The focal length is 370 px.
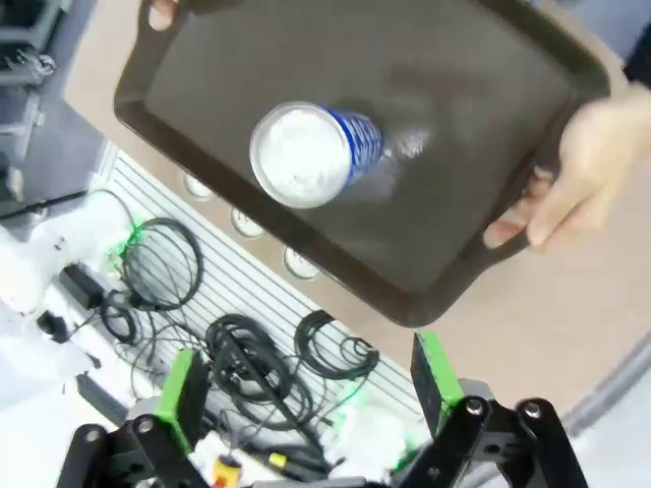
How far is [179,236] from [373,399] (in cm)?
57.1

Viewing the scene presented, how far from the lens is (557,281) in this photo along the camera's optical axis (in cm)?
47.2

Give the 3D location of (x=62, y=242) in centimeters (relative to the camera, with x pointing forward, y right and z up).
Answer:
(63.7, -55.1, 2.4)

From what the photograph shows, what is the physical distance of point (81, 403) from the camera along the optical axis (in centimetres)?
103.1

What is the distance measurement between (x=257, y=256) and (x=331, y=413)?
0.44m

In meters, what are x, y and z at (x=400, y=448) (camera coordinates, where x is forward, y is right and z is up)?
(0.765, 0.171, -0.451)

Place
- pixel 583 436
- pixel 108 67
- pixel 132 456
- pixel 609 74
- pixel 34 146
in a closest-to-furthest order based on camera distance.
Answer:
pixel 132 456 < pixel 609 74 < pixel 108 67 < pixel 583 436 < pixel 34 146

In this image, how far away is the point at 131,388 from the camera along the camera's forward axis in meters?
0.93

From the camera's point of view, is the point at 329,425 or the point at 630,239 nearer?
the point at 630,239

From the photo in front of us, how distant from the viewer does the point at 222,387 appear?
863mm

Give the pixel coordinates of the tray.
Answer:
[458, 92]

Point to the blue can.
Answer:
(310, 153)

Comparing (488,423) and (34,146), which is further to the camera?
(34,146)

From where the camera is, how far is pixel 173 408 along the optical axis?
0.356ft

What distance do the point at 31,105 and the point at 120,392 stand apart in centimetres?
214.6

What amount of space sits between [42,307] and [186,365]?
1.20 meters

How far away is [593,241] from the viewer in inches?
17.28

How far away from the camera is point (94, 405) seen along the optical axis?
1.01m

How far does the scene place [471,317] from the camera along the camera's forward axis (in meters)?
0.53
